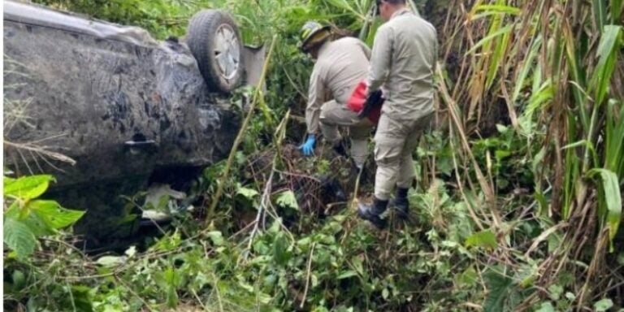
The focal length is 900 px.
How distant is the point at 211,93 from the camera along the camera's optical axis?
5621 mm

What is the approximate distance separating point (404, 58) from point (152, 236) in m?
1.82

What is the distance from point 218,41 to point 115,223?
149cm

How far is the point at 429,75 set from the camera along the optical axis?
5.04m

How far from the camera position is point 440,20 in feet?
21.6

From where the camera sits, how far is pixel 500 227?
4.70m

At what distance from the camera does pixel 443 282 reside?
186 inches

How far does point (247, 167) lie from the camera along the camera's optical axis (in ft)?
19.6

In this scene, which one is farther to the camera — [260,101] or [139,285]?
[260,101]

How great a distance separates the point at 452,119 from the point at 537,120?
657mm

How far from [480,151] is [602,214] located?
1.83 m

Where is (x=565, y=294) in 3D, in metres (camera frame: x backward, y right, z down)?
(-3.97, 1.12, 0.61)

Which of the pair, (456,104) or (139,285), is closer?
(139,285)

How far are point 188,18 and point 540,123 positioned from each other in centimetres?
315

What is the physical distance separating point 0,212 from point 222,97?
3.52 metres

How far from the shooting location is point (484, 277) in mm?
4293

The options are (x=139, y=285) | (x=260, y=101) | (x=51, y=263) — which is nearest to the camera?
(x=51, y=263)

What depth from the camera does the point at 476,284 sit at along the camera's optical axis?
446 cm

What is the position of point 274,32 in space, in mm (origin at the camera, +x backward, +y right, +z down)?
(-6645, -280, -912)

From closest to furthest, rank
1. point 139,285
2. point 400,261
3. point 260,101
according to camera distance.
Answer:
point 139,285 → point 400,261 → point 260,101

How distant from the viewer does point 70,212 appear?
9.75 feet

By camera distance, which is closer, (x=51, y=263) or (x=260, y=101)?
(x=51, y=263)

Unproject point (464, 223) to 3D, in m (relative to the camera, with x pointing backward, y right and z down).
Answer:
(-4.99, 0.85, 0.38)
